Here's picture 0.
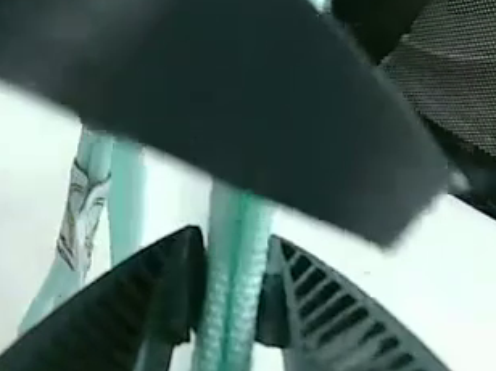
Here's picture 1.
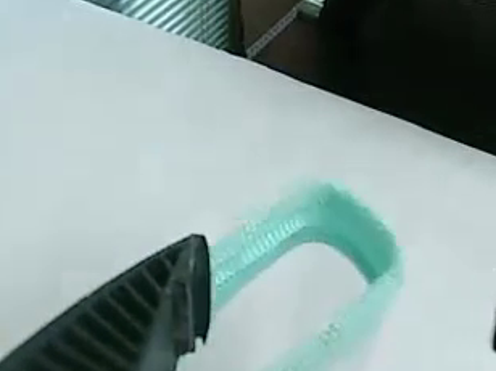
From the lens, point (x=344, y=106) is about 19.5 in away.
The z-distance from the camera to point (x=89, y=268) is 15.7 in.
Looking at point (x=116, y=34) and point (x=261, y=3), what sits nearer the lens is point (x=116, y=34).
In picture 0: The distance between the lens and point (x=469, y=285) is 17.8 in.
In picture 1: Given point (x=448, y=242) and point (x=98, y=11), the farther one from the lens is point (x=98, y=11).
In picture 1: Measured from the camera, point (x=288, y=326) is 15.0 in away.
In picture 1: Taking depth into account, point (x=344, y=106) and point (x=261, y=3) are 41.7 in apart.
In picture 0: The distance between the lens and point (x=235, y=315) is 4.9 in.
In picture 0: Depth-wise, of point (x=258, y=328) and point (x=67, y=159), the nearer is point (x=258, y=328).
